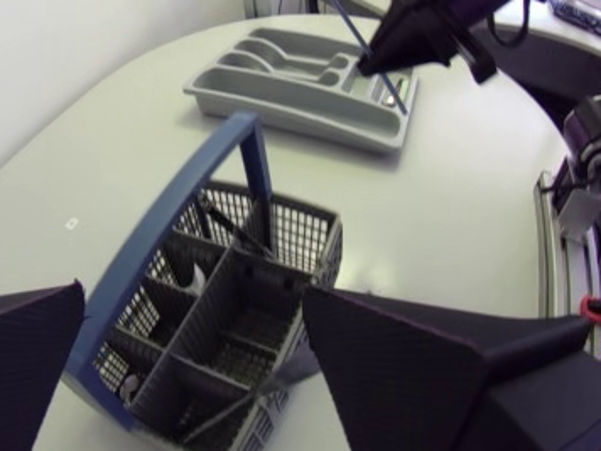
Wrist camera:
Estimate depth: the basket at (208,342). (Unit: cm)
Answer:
30.3cm.
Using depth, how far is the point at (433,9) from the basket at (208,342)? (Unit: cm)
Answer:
33.8cm.
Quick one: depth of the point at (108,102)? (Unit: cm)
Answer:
66.8cm.
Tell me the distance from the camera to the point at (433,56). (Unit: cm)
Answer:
29.1cm.
